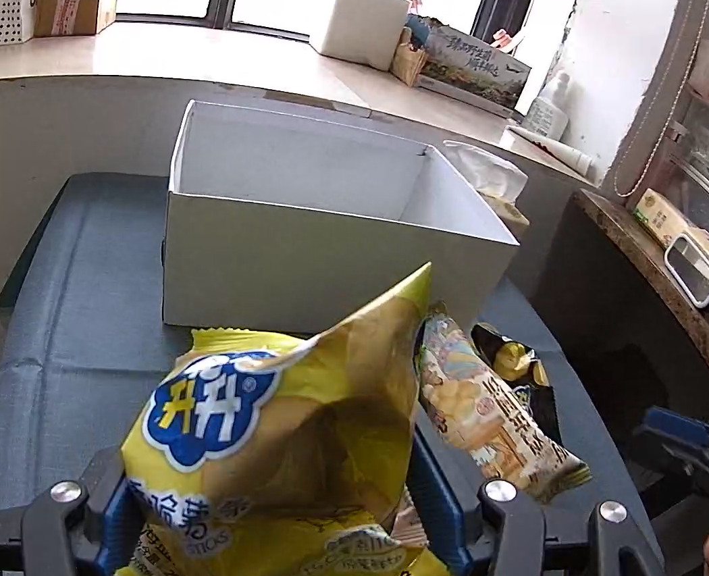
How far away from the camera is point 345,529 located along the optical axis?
79mm

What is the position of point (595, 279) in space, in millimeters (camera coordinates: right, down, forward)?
(653, -28, 979)

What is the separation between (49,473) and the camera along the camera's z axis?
184 millimetres

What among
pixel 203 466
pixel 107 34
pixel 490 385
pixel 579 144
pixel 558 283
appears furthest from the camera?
pixel 558 283

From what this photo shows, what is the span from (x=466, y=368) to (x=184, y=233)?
8.20 inches

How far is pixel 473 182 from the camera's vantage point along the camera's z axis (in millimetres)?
533

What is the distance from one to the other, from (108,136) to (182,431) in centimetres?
47.5

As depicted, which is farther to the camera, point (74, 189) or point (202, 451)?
point (74, 189)

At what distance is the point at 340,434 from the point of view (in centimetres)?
8.2

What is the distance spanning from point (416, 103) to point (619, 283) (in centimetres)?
83.8

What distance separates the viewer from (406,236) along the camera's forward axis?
307 millimetres

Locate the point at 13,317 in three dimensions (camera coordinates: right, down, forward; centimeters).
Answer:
(-27.7, 2.3, 25.5)

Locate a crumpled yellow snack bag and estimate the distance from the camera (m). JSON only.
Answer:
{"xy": [285, 461], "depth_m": 0.075}

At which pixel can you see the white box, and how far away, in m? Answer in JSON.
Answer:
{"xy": [326, 265], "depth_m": 0.306}

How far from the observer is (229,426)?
0.247 ft

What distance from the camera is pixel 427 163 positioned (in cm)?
49.5

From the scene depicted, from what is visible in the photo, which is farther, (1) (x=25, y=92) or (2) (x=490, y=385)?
(1) (x=25, y=92)

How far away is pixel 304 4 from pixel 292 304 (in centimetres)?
90.3

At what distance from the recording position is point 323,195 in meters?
0.49
